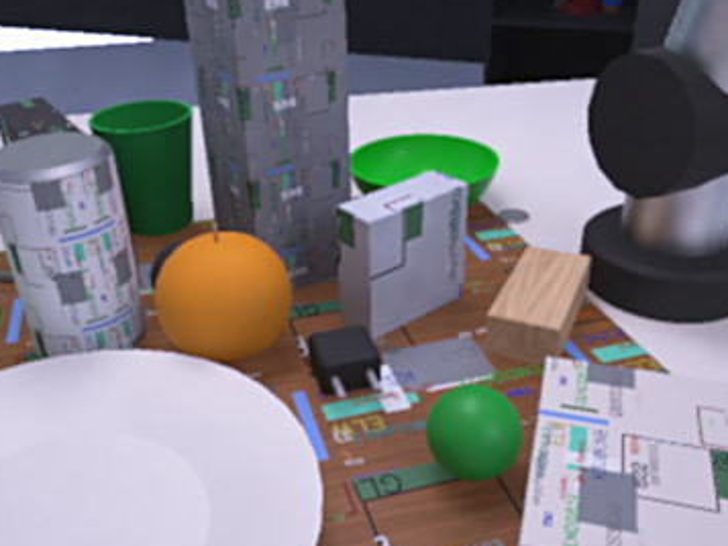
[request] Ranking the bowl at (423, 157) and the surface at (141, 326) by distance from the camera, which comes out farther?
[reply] The bowl at (423, 157).
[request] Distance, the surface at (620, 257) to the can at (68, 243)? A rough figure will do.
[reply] Around 31 cm.
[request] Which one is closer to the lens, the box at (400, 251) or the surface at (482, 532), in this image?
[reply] The surface at (482, 532).
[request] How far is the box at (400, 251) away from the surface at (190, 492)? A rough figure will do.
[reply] Around 18 cm.
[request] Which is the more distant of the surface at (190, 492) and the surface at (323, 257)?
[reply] The surface at (323, 257).
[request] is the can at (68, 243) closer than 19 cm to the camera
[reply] No.
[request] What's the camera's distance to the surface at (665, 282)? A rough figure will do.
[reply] Around 44 cm.
